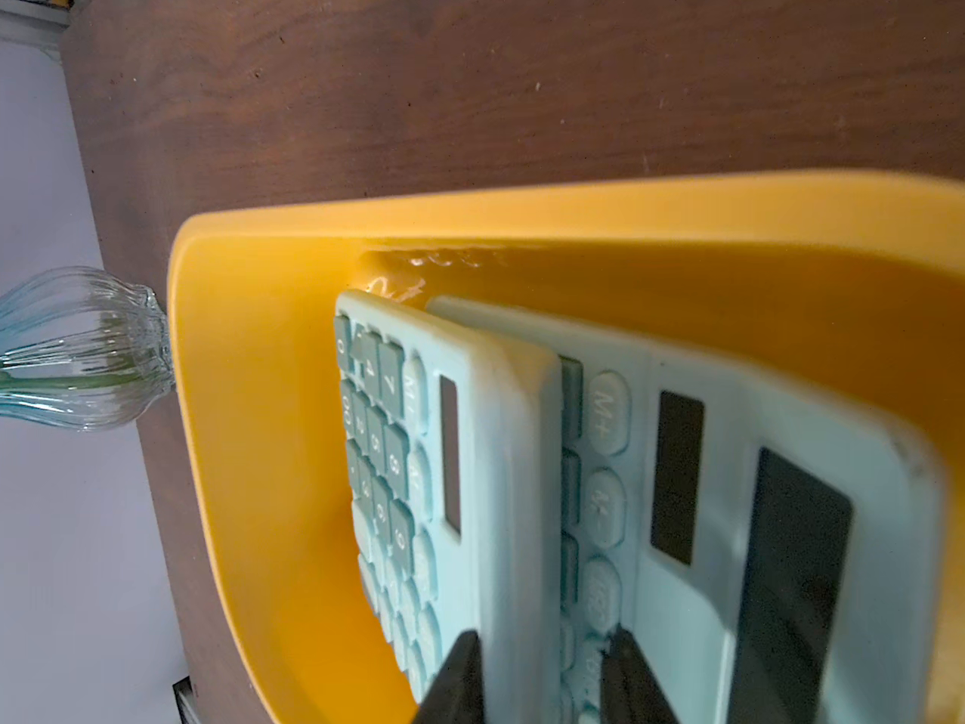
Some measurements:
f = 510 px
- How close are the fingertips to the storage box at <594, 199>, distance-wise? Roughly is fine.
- ~3 in
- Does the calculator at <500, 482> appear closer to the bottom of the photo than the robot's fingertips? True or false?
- False
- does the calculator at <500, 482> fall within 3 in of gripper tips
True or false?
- True
